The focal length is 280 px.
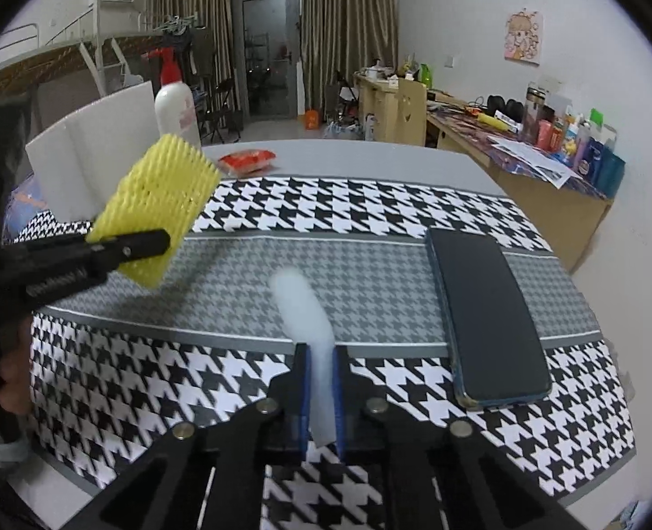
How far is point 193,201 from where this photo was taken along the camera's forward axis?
0.630ft

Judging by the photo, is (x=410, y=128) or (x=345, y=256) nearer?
(x=345, y=256)

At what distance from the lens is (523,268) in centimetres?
22.2

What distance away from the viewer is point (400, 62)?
2644 millimetres

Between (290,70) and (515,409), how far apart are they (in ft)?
13.190

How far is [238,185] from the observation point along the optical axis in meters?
0.324

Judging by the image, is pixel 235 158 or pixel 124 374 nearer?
pixel 124 374

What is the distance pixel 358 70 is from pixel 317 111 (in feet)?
2.580

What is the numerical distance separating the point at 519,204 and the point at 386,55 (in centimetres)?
334.7

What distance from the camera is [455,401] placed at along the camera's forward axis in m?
0.134

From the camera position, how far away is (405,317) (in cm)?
18.1

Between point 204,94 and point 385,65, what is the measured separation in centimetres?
234.5

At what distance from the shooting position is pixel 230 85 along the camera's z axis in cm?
226.5

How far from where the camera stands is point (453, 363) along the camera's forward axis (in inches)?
5.75

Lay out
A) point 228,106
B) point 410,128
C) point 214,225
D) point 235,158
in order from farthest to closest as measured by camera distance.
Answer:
point 228,106 > point 410,128 > point 235,158 > point 214,225

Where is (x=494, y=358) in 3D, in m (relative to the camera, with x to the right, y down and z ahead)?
(0.106, 0.057, 0.141)

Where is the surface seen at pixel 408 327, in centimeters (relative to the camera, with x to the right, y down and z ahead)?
(5.5, 4.1, 17.4)
